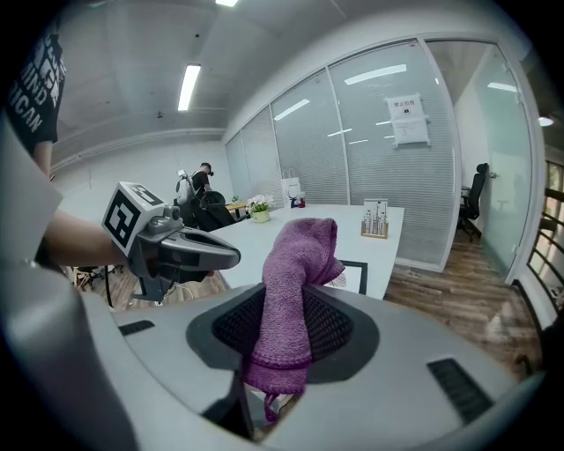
Q: Looking at this photo, is pixel (255, 246) farther from the camera than the cloth at (297, 299)?
(A) No
(B) Yes
A: (B)
Q: Work out how far pixel (380, 269) is from the camera's viewpoint.
(A) 29 cm
(B) 75 cm
(C) 47 cm
A: (A)
Q: Pixel (208, 112) is less than 100 cm from camera, true?
(A) No
(B) Yes
A: (A)
